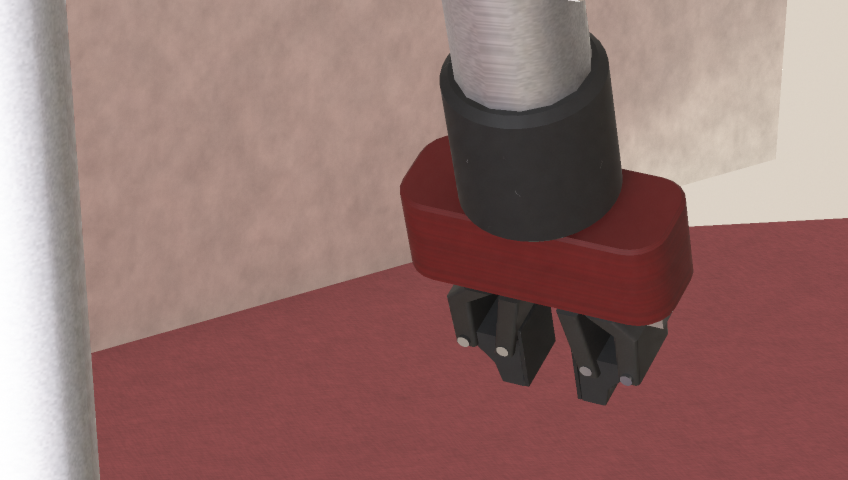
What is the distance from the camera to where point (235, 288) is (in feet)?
18.130

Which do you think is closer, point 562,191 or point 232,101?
point 562,191

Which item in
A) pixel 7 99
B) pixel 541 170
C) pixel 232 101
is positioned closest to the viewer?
pixel 7 99

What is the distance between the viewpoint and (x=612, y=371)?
1.179 m

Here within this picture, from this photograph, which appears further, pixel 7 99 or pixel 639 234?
pixel 639 234

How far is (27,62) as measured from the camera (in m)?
0.800

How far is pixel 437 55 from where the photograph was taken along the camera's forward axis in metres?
5.790

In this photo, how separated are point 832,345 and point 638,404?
471 mm

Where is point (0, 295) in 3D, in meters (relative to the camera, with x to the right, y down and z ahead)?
(-0.101, 0.013, 0.819)

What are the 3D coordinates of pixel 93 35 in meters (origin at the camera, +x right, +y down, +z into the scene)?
(-0.497, -0.307, 5.161)

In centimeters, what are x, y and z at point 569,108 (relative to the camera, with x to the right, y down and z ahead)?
(4.6, -4.2, 109.6)

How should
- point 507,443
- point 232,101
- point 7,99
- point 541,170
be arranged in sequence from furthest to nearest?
point 232,101, point 507,443, point 541,170, point 7,99

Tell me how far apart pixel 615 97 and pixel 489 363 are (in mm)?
1004

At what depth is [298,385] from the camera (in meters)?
5.194

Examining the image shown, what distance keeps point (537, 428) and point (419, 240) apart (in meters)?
3.898

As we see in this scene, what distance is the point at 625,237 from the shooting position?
1128 mm

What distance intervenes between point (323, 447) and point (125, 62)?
2.334 ft

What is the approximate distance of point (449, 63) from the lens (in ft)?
3.665

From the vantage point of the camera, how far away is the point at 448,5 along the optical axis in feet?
3.550

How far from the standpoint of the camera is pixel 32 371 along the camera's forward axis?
0.830 m

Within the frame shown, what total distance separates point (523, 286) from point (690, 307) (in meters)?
4.532

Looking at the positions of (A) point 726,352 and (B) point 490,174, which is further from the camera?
(A) point 726,352

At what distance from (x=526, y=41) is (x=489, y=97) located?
2.7 cm
